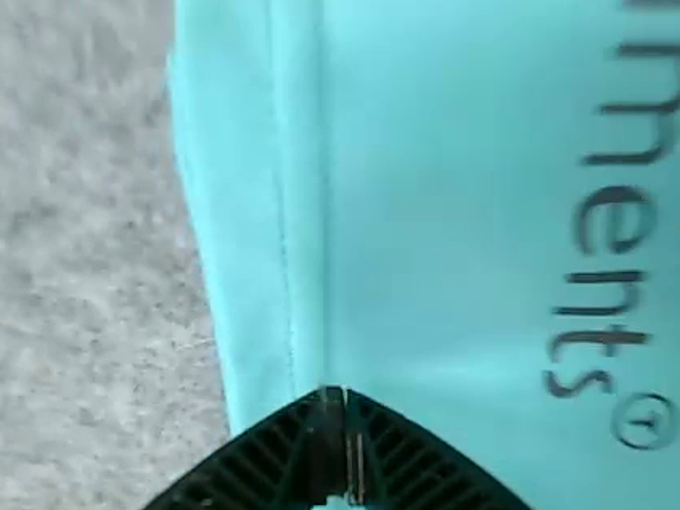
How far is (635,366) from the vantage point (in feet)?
0.420

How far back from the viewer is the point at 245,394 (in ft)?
0.466

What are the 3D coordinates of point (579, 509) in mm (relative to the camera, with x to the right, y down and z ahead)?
(47, 50, 140)

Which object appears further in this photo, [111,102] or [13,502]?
[13,502]

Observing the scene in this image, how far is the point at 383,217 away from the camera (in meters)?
0.121

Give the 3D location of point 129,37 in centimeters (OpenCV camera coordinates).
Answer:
(-3.2, -3.3, 11.4)

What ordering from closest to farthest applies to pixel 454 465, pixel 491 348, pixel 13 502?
pixel 454 465 → pixel 491 348 → pixel 13 502

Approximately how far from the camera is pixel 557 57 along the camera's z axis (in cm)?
10.9

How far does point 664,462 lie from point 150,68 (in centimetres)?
11.4

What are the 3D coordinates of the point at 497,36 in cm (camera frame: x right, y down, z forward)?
(2.3, -3.2, 10.8)

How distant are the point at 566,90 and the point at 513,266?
0.097ft

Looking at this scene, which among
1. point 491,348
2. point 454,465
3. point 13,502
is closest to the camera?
point 454,465

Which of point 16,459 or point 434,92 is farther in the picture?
point 16,459

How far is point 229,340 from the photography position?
5.36 inches

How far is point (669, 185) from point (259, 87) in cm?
6.6

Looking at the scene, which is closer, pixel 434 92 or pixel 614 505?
pixel 434 92

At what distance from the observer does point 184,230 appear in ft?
0.420

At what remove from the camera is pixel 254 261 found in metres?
0.126

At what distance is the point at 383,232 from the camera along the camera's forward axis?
122 mm

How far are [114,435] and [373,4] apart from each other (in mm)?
98

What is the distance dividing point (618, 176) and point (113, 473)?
116mm

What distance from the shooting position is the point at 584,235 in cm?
11.9

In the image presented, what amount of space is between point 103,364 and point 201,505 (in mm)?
53
